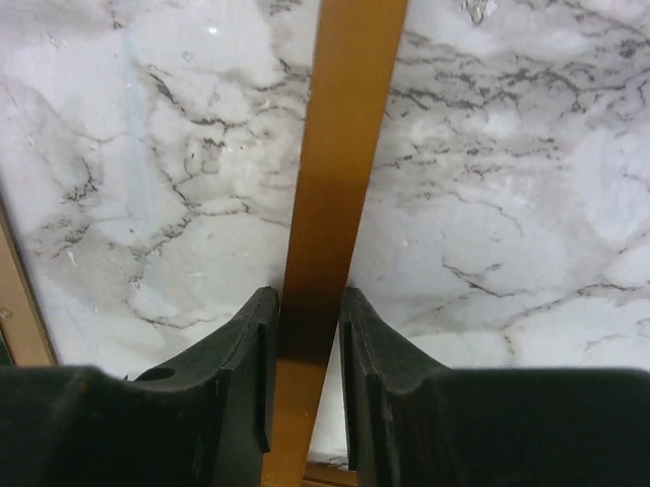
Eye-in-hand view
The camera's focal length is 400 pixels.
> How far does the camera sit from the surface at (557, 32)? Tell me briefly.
Close to 0.103 m.
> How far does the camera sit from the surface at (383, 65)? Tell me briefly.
Close to 0.105 m.
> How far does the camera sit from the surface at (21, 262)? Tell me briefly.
Close to 0.159 m.
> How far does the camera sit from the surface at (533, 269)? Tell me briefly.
Close to 0.138 m.
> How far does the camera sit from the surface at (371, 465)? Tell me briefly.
Close to 0.068 m.
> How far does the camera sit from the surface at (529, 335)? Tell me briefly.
Close to 0.152 m.
